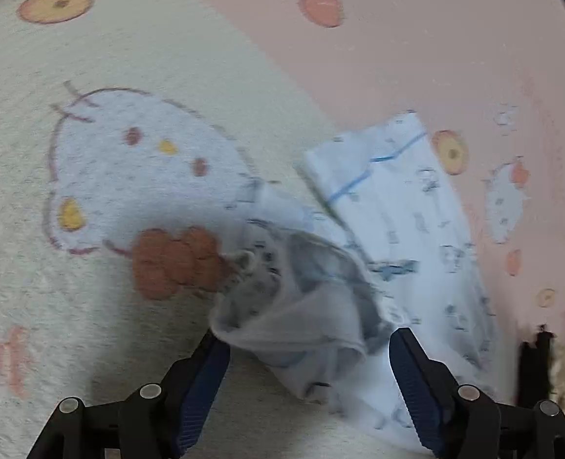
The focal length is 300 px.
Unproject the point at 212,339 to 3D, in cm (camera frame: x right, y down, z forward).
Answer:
(-2.6, 3.9, 10.1)

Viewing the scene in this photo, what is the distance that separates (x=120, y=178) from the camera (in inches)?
5.08

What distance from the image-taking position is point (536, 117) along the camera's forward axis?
34.6cm

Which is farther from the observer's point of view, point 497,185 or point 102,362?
point 497,185

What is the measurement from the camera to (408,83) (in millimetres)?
339

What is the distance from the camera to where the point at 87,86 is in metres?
0.130

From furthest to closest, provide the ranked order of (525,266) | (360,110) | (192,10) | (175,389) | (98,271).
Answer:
(525,266) → (360,110) → (192,10) → (98,271) → (175,389)

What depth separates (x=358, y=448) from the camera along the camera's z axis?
0.138 m

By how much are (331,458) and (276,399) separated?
0.052m

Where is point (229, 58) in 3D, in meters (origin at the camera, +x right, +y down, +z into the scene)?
(-0.044, -0.134, 0.207)

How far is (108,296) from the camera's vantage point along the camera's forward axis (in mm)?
108

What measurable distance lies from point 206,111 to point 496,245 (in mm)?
522

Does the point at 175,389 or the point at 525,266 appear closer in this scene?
the point at 175,389

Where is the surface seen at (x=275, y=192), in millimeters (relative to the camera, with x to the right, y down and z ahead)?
(-4, -22, 180)

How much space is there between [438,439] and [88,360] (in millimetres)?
124

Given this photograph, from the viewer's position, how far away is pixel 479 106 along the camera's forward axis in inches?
13.75

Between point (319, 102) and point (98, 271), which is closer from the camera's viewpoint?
point (98, 271)

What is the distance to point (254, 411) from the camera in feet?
0.393

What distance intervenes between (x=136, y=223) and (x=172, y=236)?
0.061 feet

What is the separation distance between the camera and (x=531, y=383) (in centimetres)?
33.3

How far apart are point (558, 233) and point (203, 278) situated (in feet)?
2.360

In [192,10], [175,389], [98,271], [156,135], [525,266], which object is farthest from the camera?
[525,266]

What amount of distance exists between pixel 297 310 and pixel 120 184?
0.328 ft
